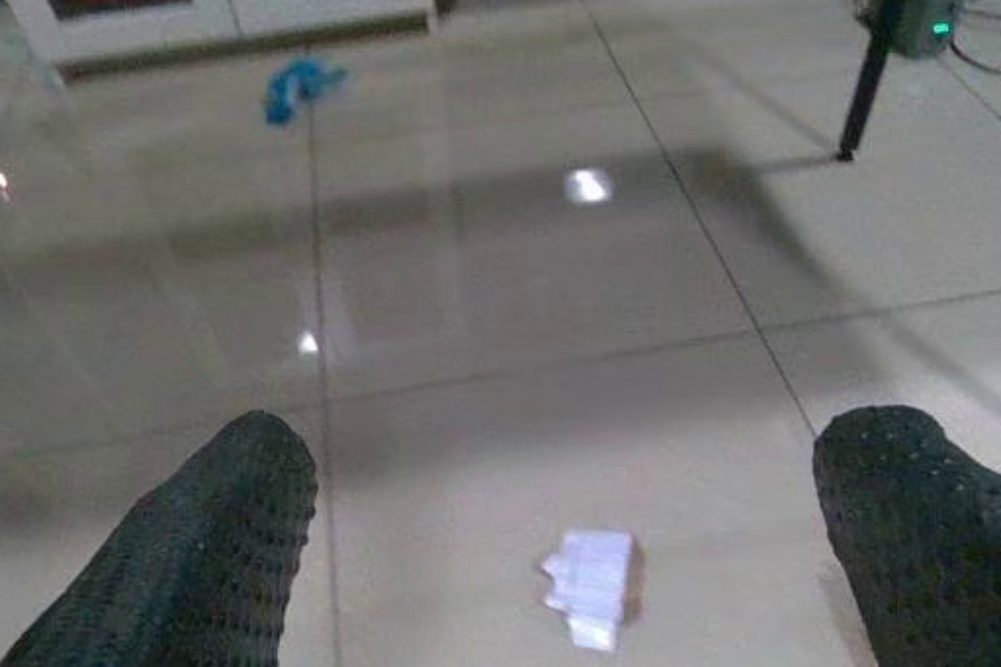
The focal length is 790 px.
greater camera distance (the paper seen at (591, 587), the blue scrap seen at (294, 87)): the blue scrap
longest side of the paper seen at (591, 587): 114 millimetres
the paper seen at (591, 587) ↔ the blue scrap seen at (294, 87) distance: 998 millimetres
